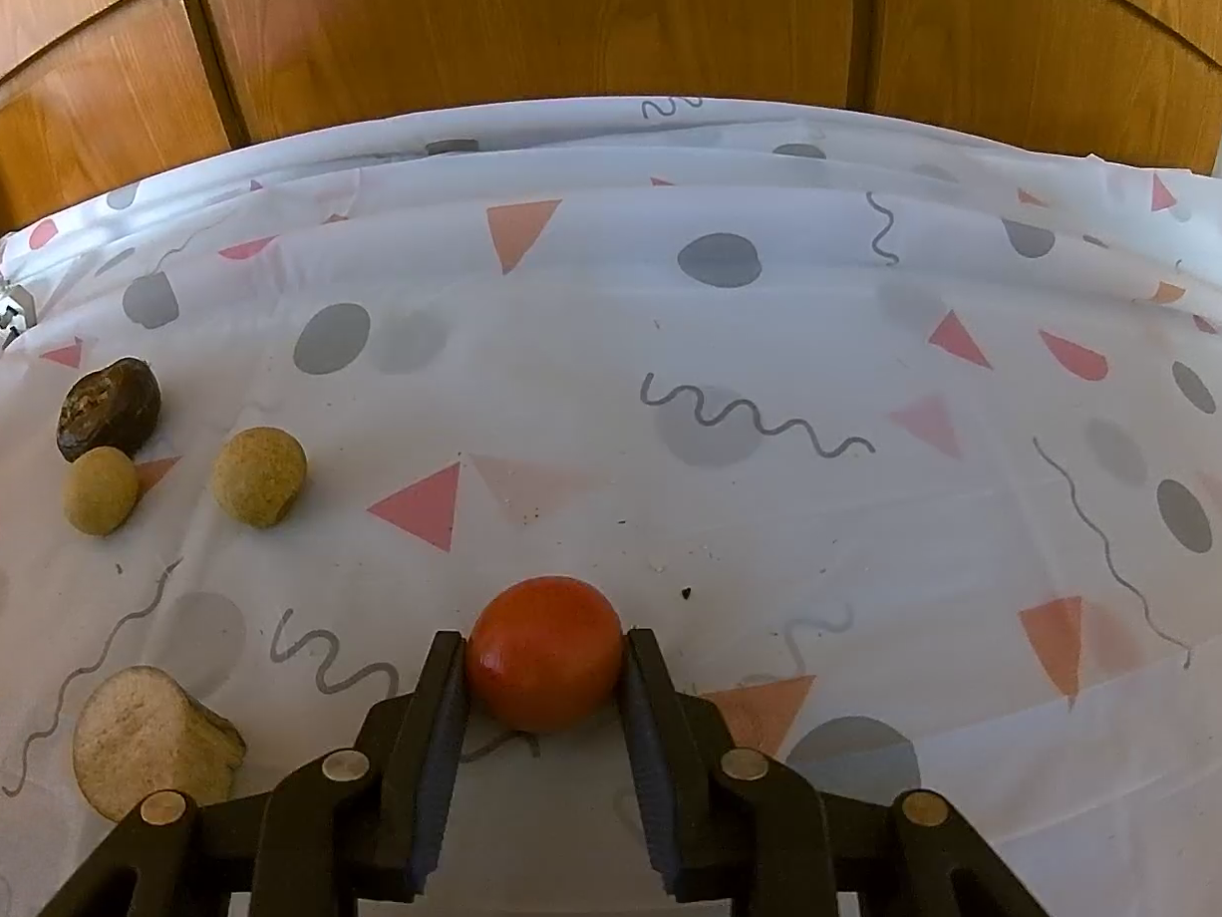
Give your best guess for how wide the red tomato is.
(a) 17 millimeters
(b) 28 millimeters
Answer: (b) 28 millimeters
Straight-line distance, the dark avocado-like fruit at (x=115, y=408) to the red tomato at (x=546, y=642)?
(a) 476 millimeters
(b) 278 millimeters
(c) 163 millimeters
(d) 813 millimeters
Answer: (c) 163 millimeters
